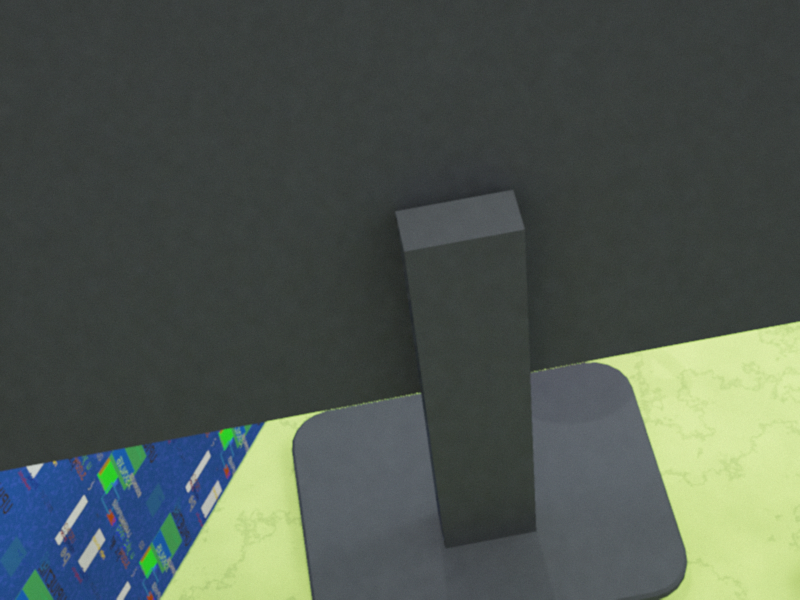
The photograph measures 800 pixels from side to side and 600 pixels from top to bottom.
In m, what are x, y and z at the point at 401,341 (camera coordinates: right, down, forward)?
(0.001, 0.021, 0.738)

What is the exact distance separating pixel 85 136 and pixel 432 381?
22.2cm

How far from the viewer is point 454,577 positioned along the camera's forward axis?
84.1cm

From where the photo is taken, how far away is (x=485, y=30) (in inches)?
23.17

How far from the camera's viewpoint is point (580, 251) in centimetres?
70.6

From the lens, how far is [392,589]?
2.756 ft

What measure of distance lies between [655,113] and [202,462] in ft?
2.924

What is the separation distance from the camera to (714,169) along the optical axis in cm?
67.6

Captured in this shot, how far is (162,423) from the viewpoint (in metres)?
0.758

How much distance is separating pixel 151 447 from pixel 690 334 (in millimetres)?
686

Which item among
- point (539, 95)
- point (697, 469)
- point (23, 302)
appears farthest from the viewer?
point (697, 469)

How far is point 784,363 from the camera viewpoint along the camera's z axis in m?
0.926

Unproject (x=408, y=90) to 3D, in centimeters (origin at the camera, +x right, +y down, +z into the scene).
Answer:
(0.4, -8.8, 60.7)

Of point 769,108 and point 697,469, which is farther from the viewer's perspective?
point 697,469

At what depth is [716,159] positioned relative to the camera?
0.671 m

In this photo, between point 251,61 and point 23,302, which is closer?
point 251,61

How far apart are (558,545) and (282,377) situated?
21.3 cm

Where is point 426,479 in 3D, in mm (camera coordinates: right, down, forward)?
(16, 110, 885)

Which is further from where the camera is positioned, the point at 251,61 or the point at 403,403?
the point at 403,403

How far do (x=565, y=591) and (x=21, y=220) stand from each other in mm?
386

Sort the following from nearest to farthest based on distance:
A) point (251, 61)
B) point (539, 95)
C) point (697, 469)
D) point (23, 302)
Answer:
point (251, 61) → point (539, 95) → point (23, 302) → point (697, 469)

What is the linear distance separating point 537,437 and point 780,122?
30.4 cm

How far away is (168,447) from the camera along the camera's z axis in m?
1.361
